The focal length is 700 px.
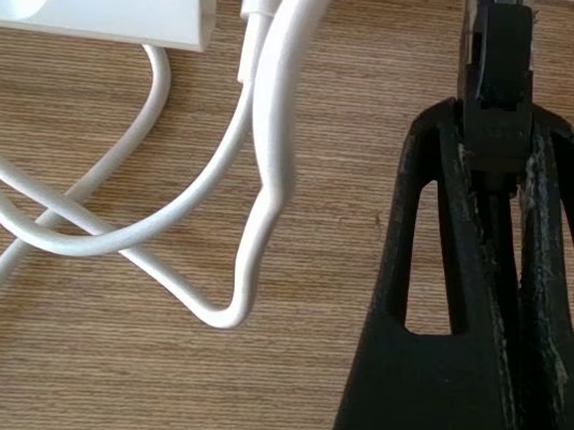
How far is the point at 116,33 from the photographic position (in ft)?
0.387

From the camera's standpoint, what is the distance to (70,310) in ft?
0.470

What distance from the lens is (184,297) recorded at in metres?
0.134

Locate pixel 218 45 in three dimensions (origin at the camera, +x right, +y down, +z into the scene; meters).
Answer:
(-0.013, -0.034, 0.145)

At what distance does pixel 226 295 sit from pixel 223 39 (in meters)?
0.051

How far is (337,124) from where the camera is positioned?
0.141 meters

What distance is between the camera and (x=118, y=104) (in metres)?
0.145

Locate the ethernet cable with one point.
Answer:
(498, 55)

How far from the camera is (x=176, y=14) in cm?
11.5

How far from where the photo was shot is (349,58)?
0.141m

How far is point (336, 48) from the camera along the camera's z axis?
142mm

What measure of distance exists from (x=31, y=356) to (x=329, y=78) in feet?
0.250

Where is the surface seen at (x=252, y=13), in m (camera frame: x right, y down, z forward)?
(-0.005, -0.033, 0.115)

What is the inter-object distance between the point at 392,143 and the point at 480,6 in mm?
36

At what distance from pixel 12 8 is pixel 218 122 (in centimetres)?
4.2
